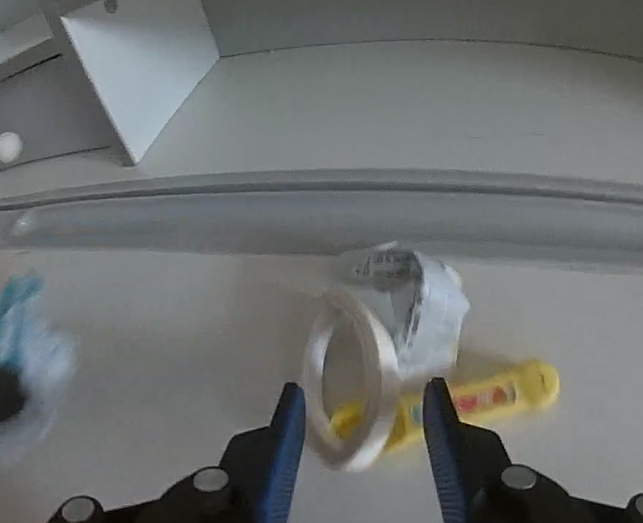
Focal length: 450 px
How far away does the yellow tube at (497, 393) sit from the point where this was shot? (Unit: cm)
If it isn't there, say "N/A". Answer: 12.7
